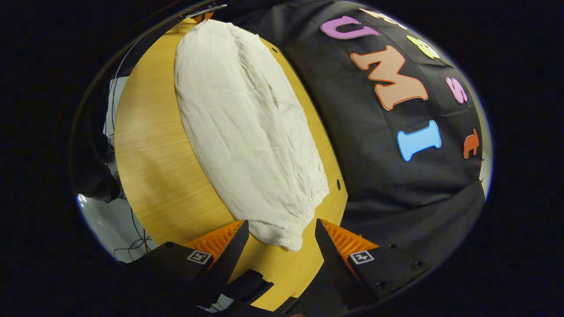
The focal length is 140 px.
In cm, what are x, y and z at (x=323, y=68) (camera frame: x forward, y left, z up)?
(58.5, -21.8, 56.5)

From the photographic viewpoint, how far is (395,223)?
58.4cm

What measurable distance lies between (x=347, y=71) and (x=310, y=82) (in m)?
0.225

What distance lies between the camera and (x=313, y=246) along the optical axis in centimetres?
30.5

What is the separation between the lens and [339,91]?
0.603m

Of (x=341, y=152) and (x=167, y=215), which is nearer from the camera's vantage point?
(x=167, y=215)

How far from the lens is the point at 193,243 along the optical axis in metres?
0.079

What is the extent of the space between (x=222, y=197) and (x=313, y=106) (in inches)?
27.79

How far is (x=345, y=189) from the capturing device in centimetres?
73.3

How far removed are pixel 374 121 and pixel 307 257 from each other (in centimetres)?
68.4

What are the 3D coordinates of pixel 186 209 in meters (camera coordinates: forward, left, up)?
(0.119, 0.104, -0.059)

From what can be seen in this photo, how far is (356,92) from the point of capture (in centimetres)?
55.8

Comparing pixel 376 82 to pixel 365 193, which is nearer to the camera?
pixel 376 82

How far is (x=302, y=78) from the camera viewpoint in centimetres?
68.7

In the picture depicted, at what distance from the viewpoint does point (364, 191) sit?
2.272ft

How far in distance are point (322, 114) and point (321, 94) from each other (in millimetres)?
126

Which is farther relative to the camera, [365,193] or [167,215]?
[365,193]

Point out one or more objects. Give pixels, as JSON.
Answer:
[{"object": "tabletop", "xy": [150, 158]}, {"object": "trousers", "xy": [246, 127]}]
